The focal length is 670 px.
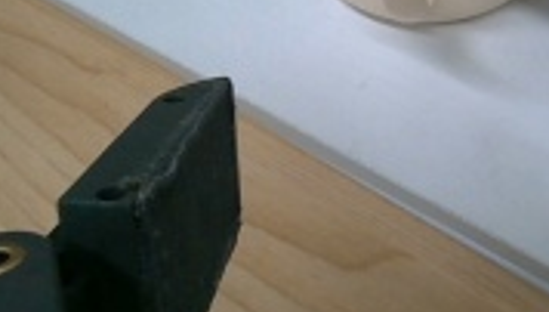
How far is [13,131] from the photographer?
251 millimetres

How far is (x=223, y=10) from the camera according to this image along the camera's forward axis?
239 millimetres

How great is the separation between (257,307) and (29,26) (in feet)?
0.527

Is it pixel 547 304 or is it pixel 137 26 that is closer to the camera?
pixel 547 304

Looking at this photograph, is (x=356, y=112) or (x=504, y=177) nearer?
(x=504, y=177)

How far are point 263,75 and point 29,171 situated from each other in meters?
0.085

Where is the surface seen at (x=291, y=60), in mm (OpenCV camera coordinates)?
(6, -31, 218)

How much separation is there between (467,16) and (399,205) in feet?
0.211

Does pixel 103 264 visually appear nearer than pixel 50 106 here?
Yes

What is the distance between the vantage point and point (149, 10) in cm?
24.7

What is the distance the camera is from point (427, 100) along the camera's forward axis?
0.645ft

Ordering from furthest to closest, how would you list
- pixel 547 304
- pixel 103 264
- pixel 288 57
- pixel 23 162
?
pixel 23 162 → pixel 288 57 → pixel 547 304 → pixel 103 264

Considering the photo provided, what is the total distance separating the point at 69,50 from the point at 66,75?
0.041ft

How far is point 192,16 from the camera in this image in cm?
24.1

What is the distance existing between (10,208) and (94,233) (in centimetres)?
17.2

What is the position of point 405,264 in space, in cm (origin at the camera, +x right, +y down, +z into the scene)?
(3.7, 3.0, 18.7)

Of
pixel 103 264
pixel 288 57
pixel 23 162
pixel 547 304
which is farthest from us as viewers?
pixel 23 162

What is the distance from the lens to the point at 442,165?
0.601 feet

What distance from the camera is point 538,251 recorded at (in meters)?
0.162

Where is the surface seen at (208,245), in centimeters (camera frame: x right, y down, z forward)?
(-0.8, 1.1, 9.0)

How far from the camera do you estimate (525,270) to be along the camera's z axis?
0.171 metres

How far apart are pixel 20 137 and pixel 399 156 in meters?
0.136

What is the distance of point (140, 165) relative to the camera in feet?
0.257
